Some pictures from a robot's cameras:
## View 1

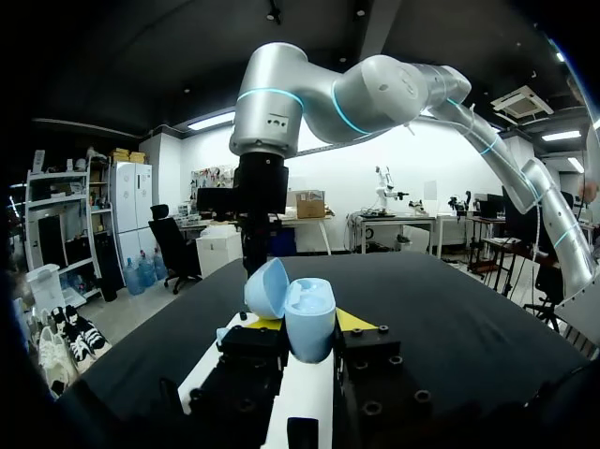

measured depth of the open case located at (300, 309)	0.09 m
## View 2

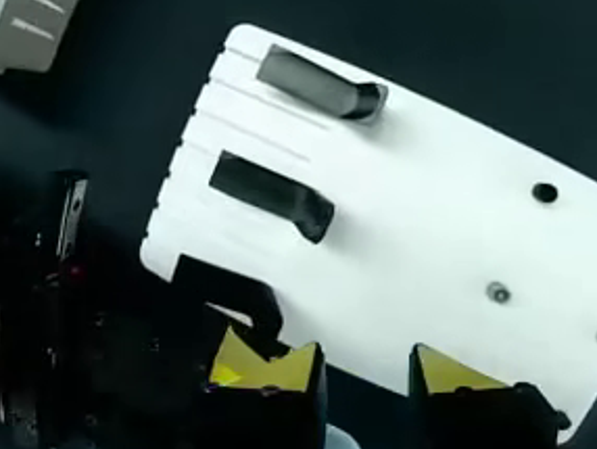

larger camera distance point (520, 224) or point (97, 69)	Point (97, 69)
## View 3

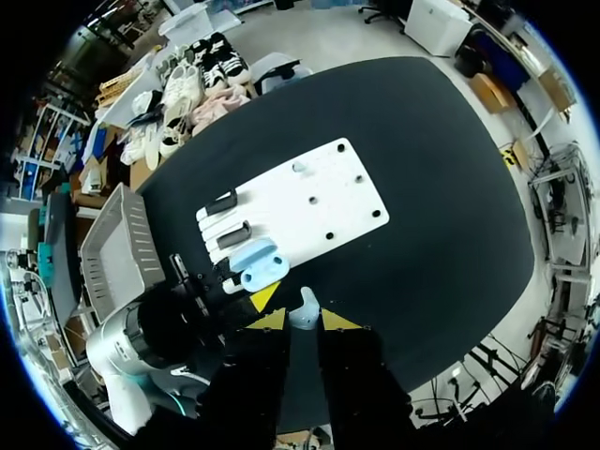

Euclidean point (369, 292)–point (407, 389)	0.26 m
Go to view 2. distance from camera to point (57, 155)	0.29 m
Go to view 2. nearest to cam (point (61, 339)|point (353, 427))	Point (61, 339)
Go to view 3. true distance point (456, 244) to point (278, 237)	0.32 m
